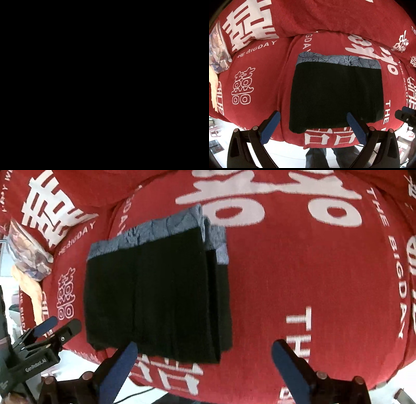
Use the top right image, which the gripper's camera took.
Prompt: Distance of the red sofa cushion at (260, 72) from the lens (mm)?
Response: Somewhere near 285 mm.

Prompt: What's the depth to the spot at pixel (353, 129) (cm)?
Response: About 8.7 cm from the camera.

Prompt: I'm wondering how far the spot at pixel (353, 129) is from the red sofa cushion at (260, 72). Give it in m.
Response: I'd say 0.362 m.

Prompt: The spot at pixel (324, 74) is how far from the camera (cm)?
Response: I'd estimate 18.9 cm.

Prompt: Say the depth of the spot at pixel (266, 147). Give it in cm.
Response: It's roughly 67.5 cm from the lens.

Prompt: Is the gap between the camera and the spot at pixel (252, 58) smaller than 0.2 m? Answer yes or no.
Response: no

